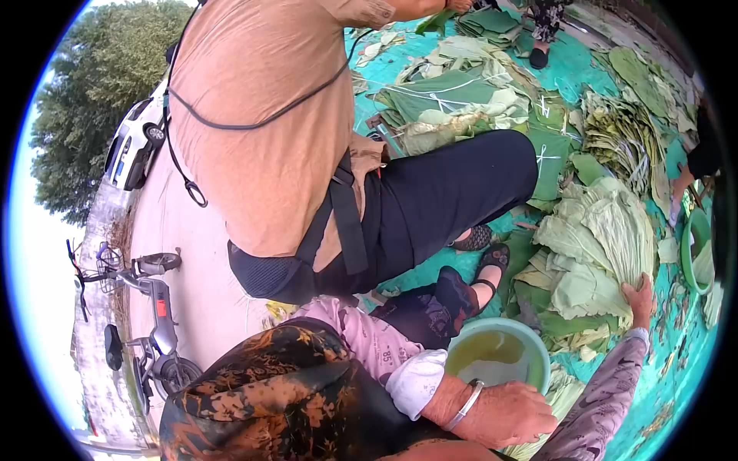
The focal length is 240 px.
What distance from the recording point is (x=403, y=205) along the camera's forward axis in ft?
1.087

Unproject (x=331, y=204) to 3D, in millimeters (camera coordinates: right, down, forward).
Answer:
(-50, -32, 305)

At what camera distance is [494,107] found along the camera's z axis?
381mm

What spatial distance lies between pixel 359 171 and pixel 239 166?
16.1 centimetres

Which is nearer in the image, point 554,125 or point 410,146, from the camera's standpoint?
point 410,146

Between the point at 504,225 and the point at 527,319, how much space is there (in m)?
0.298

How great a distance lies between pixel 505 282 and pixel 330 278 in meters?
0.536

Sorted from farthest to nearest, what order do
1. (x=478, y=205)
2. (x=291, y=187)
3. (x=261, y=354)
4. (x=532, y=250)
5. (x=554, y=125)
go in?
(x=554, y=125), (x=532, y=250), (x=478, y=205), (x=291, y=187), (x=261, y=354)

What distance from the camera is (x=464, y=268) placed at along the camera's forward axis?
0.669 meters

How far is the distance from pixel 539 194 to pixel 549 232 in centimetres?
17.4

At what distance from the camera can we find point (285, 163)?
0.252m

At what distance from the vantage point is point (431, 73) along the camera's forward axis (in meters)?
0.832

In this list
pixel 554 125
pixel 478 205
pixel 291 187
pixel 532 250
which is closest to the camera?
pixel 291 187

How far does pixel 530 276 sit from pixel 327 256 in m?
0.514

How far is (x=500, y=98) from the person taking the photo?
45.0cm

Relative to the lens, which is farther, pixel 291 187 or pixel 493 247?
pixel 493 247

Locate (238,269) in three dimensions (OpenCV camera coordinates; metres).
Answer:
(-0.233, 0.071, 0.367)

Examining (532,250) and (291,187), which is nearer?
(291,187)

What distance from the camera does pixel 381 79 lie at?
1049 mm

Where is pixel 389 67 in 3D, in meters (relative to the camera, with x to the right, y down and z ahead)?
(0.106, -0.879, 1.060)

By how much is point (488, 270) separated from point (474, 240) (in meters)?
0.103

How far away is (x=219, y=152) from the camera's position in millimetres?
229

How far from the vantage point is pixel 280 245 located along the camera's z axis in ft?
0.946
